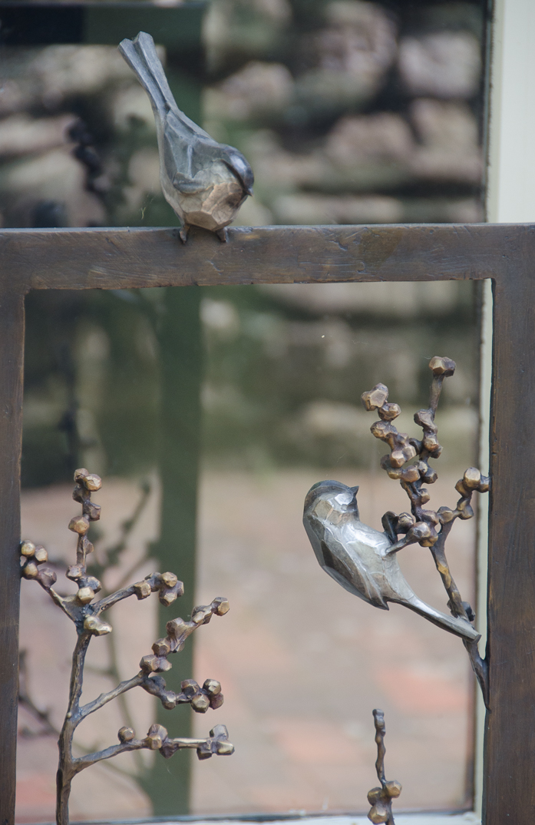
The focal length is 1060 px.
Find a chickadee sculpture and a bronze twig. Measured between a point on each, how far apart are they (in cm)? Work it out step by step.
Chickadee sculpture: at (189, 152), depth ≈ 57.2 cm
Bronze twig: at (419, 497), depth ≈ 59.7 cm
Difference in the image plane ≈ 22.7 cm
Depth difference = 59.7 - 57.2 = 2.5 cm
Total distance = sqrt(difference in the image plane^2 + depth difference^2) = sqrt(22.7^2 + 2.5^2) = 22.8 cm
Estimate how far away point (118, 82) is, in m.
0.730
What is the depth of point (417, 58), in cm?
74.4
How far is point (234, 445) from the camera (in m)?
0.751
